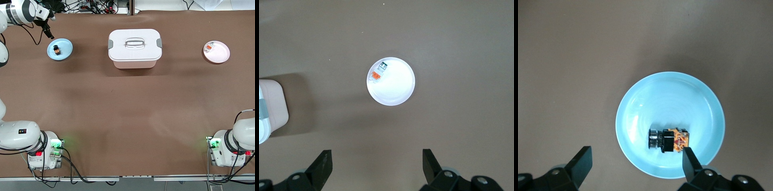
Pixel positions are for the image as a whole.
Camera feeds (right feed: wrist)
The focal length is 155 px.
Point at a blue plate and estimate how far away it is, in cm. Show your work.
Location: (677, 100)
Edge pixels: (621, 149), (717, 99)
Span in pixels = √((717 - 621)² + (149 - 99)²) = 108 px
Physical span ≈ 18.5 cm
Distance from the camera = focal length · physical span / span in pixels = 155 · 18.5 / 108 = 26.6 cm
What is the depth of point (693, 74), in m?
0.276
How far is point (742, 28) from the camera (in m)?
0.267
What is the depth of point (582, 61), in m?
0.285
